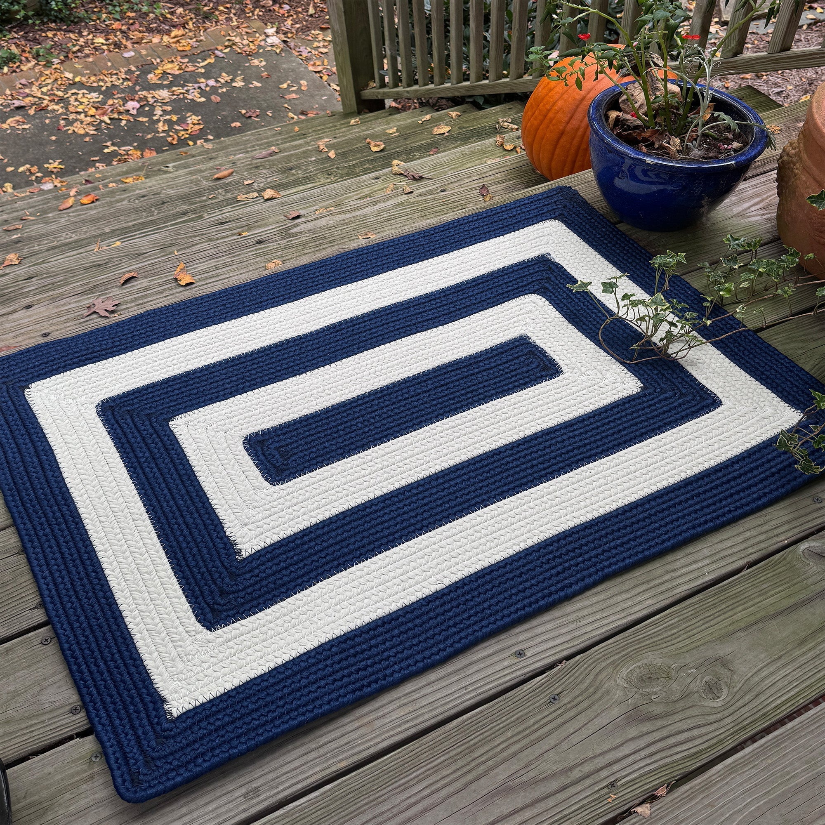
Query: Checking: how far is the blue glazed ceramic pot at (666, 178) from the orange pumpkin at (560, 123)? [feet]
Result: That's roughly 0.9 ft.
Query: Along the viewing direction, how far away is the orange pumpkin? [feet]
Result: Close to 5.5 ft.
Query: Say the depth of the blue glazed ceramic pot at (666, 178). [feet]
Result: I'd estimate 4.9 ft.
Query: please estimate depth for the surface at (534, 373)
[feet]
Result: About 4.7 ft.
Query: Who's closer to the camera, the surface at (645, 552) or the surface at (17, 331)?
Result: The surface at (645, 552), it seems.
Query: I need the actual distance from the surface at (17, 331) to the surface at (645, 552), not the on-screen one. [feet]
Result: Roughly 3.1 ft in a straight line.
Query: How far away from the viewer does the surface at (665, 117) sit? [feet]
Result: About 5.0 ft.
